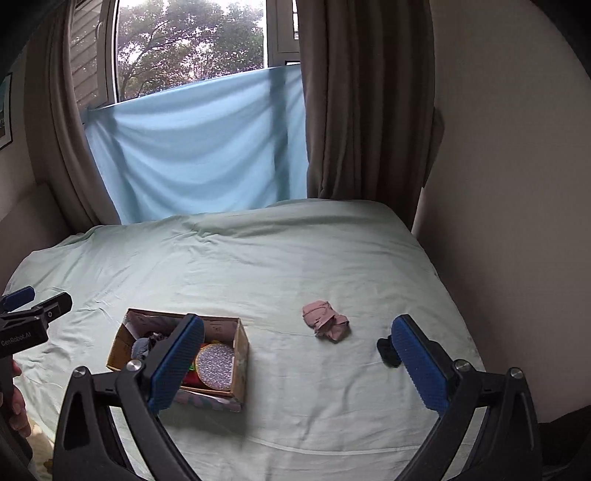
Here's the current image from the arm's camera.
The point at column 367, row 414 sits 0.329 m from the camera.
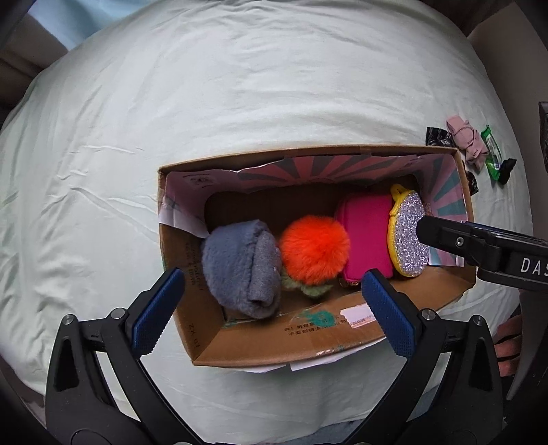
The point at column 374, row 217 sits 0.207 m from the camera.
